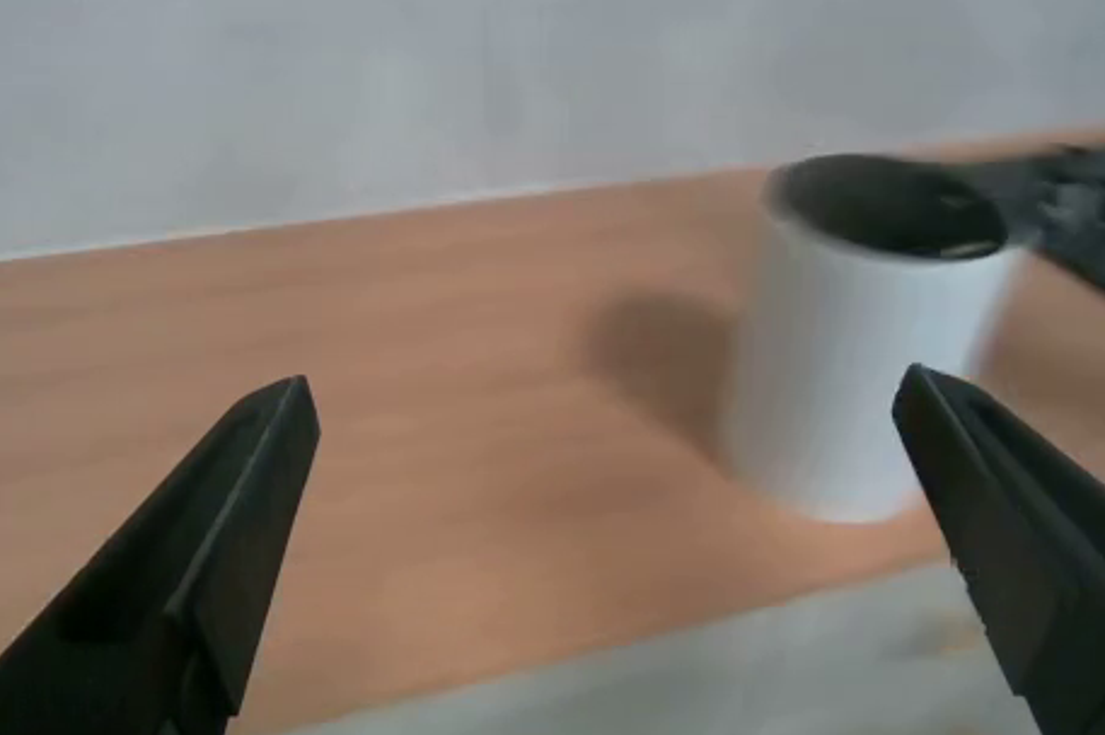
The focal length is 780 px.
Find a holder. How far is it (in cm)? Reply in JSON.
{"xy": [859, 327], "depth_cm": 43.6}
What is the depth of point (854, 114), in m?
1.00
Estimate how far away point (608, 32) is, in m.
0.83
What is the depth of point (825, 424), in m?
0.48
